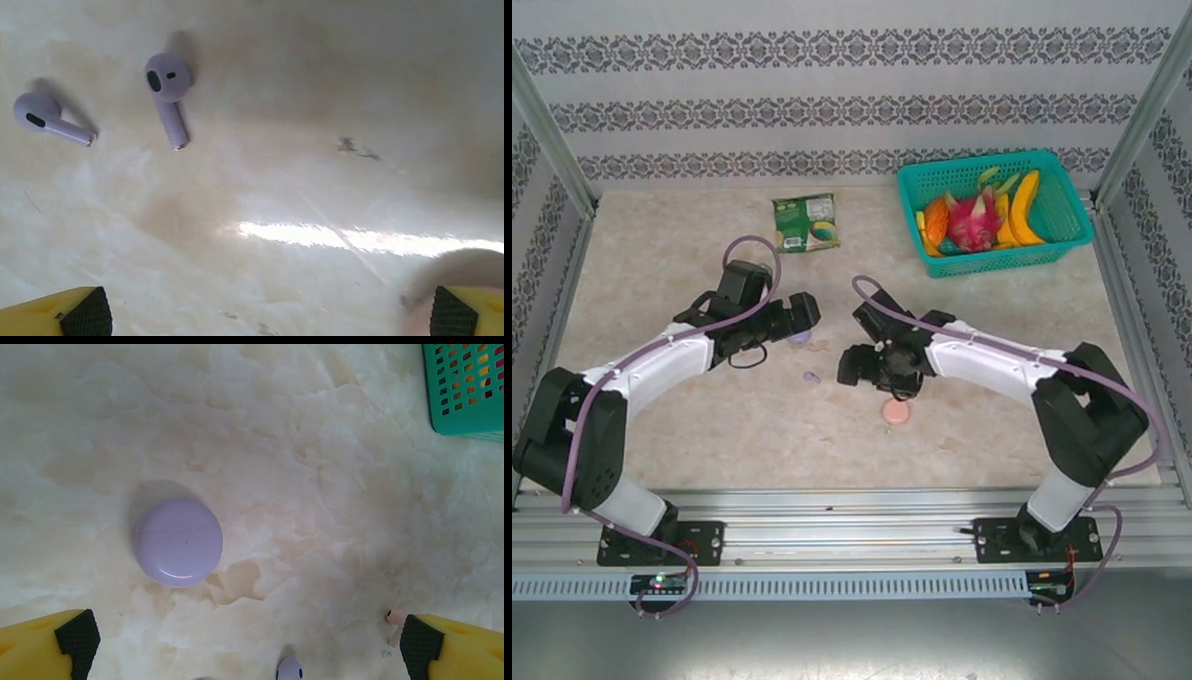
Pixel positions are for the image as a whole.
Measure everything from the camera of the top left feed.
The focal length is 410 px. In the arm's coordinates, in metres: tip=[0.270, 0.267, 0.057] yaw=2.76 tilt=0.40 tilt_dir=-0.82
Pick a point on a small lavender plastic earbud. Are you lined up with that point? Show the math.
Small lavender plastic earbud: pixel (167, 85)
Spot straight below the gripper: (322, 221)
Error right in the image ~ -0.047 m
Error up in the image ~ 0.044 m
Image right, in the arm's axes = (cos(yaw), sin(yaw)) = (cos(2.76), sin(2.76)) = (-0.928, 0.372)
Image up, in the arm's axes = (-sin(yaw), cos(yaw)) = (-0.372, -0.928)
Move = error right * image right + error up * image up = -0.047 * (-0.928, 0.372) + 0.044 * (-0.372, -0.928) = (0.027, -0.058) m
New position = tip + move = (0.270, 0.267) + (0.027, -0.058) = (0.297, 0.209) m
Distance to move = sqrt(0.027**2 + (-0.058)**2) = 0.064 m
Lined up (within 0.02 m)? 0.064 >= 0.02, so no
